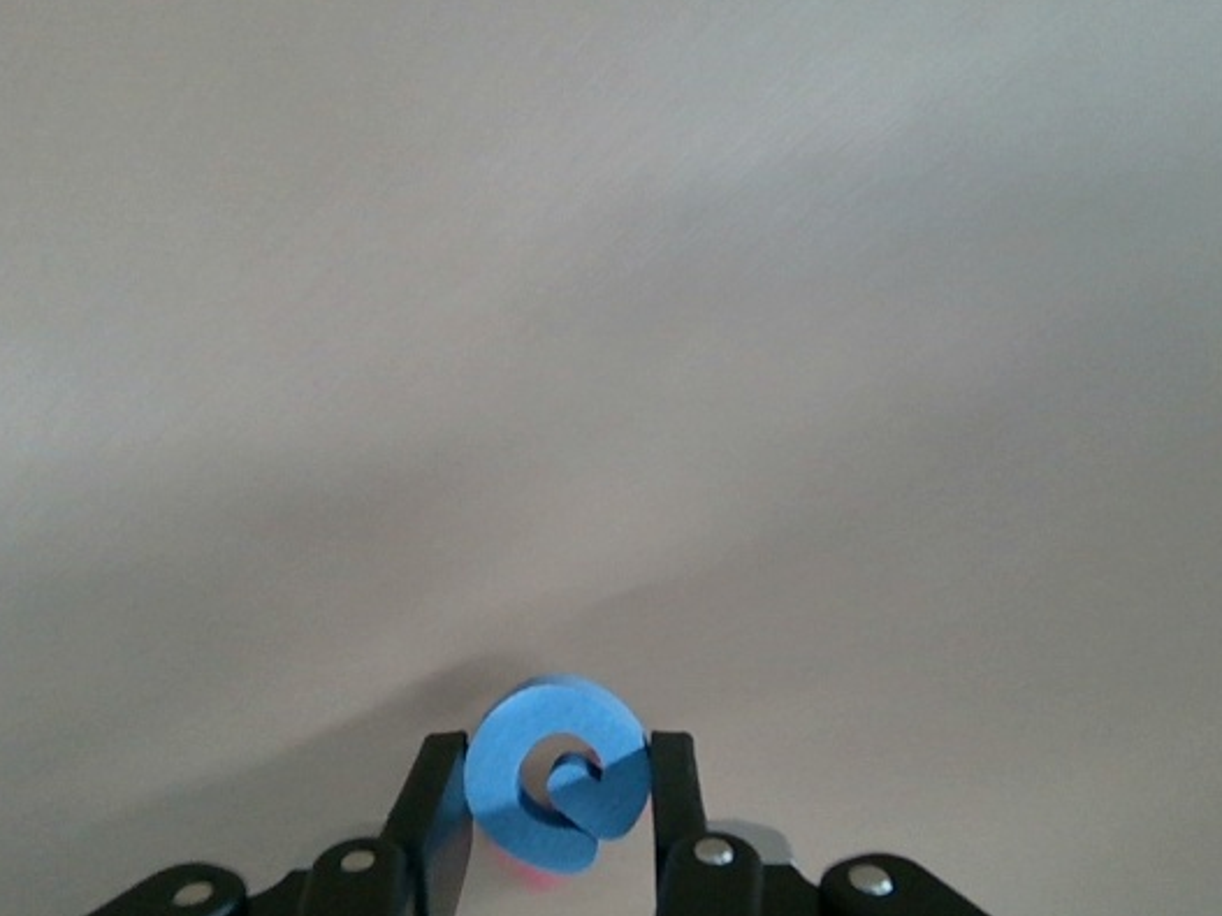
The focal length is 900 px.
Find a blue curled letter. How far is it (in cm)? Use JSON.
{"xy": [597, 798], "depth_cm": 14.7}
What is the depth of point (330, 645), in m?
0.189
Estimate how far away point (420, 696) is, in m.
0.194
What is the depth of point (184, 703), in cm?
18.5
